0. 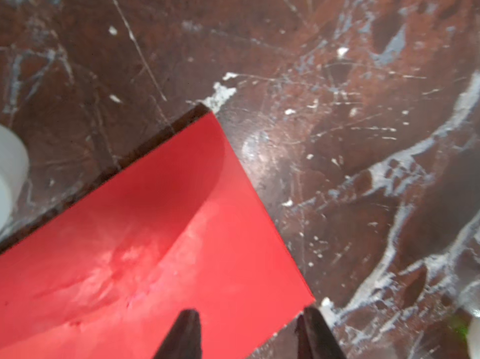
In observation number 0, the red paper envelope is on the left.
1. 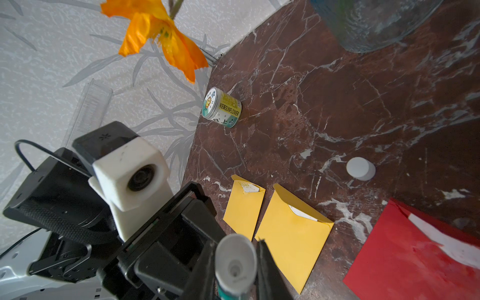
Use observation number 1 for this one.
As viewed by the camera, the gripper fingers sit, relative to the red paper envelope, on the left.
